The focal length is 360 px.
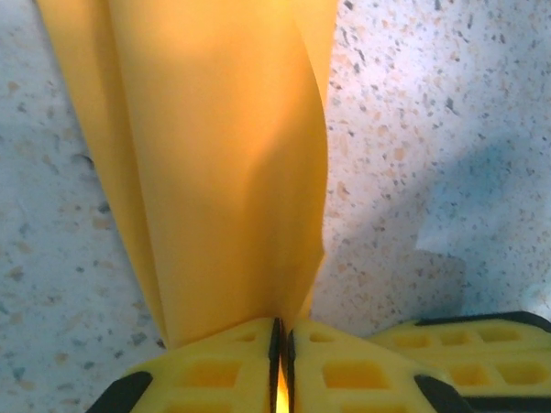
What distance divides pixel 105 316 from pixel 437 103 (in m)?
0.114

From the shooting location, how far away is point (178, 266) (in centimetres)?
8.4

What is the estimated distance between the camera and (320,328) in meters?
0.081

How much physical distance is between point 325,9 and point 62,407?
0.115m

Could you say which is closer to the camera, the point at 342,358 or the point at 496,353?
the point at 342,358

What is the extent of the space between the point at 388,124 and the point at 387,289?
0.053m

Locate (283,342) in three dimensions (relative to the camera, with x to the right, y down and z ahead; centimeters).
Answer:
(0.2, 3.4, 9.0)

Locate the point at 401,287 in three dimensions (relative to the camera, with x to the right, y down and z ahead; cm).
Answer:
(4.2, 2.7, 12.0)

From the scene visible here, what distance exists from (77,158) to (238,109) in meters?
0.037

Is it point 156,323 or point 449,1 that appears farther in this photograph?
point 449,1

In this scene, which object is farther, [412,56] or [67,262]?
[412,56]

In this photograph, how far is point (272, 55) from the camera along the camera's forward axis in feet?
0.290

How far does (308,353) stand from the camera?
0.070m

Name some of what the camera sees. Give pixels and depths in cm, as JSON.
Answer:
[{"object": "sheet", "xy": [223, 150], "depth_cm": 8.5}]

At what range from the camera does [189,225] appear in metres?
0.084

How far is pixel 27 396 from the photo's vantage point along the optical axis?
0.075 meters

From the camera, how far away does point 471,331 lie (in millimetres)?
106

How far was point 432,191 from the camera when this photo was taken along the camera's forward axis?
0.120m
